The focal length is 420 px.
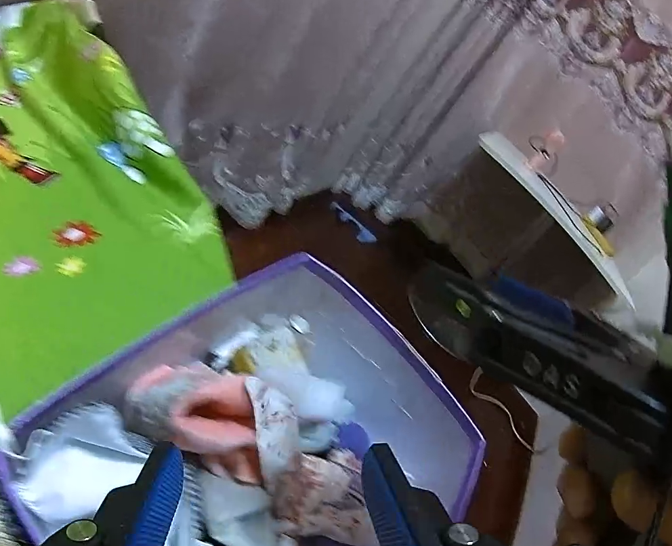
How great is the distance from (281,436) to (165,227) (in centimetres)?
18.6

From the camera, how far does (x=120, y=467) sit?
0.660 feet

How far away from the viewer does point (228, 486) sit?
243 millimetres

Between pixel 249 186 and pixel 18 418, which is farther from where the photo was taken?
pixel 249 186

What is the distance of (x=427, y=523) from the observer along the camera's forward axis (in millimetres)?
77

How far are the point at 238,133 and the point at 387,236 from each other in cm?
112.4

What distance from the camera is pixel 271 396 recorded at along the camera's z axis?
257mm

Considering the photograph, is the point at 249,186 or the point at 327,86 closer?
the point at 327,86

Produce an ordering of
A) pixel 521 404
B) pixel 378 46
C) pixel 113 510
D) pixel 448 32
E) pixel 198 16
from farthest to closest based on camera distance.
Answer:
1. pixel 521 404
2. pixel 448 32
3. pixel 378 46
4. pixel 198 16
5. pixel 113 510

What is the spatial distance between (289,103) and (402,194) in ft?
2.974

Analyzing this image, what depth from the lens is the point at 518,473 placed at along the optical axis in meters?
1.318

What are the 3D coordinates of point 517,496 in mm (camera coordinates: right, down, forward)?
(683, 751, 1236)

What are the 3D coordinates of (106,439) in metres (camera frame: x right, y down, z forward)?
(-0.126, 0.090, 0.192)

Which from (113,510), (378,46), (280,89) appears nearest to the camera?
(113,510)

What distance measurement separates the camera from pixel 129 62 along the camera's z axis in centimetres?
58.1

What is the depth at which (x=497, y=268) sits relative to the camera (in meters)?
1.546

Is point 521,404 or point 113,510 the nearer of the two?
point 113,510

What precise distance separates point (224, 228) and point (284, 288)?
0.991m

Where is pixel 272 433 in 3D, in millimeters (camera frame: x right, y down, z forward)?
(-39, 102, 252)

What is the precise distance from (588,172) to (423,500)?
173.1 cm

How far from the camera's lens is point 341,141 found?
142.4cm

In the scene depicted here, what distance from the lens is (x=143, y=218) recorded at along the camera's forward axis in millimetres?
308

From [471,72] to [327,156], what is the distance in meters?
0.657
